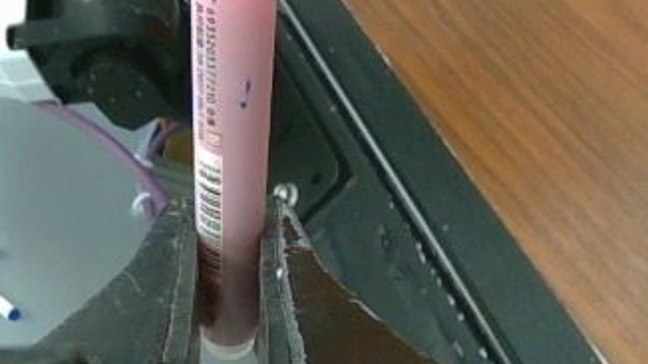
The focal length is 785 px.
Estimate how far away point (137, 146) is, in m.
0.541
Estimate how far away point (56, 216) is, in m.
0.594
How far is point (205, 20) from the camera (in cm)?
10.1
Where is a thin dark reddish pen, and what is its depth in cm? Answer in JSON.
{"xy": [233, 54], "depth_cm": 10.3}
